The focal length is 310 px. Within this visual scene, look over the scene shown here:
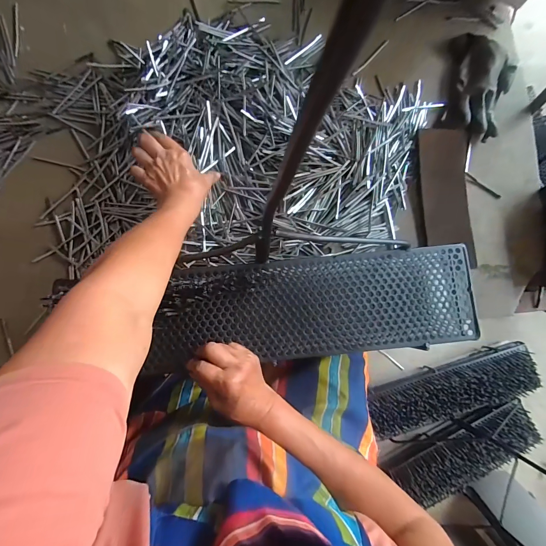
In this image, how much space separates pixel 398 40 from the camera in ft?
1.945

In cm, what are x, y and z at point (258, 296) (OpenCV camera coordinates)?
(-2.2, 3.5, 45.1)

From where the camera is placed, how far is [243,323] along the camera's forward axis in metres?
0.448

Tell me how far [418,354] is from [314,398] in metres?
0.675

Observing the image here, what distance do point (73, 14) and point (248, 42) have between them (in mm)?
326

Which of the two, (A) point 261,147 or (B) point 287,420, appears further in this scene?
(A) point 261,147

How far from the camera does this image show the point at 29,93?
553mm

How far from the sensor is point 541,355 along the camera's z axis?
1.094 metres

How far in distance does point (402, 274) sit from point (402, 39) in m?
0.477

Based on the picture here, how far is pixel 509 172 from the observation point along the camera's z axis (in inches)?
22.07

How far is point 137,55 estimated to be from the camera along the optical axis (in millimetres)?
528

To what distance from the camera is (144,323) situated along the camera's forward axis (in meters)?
0.276

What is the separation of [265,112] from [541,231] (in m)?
0.528

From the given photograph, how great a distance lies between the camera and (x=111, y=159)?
536 millimetres

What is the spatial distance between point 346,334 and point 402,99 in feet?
1.501

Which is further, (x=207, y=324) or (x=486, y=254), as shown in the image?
(x=486, y=254)

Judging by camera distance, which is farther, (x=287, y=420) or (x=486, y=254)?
(x=486, y=254)

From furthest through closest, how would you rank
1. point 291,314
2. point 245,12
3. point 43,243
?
point 245,12 → point 43,243 → point 291,314

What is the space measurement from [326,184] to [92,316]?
43.4cm

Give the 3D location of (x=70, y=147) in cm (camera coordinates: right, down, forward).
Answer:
(-35.8, -22.2, 54.3)

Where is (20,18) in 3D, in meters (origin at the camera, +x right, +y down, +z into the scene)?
(-0.466, -0.469, 0.566)

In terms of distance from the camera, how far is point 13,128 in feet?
1.776

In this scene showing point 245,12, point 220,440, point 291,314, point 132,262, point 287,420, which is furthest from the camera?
point 245,12
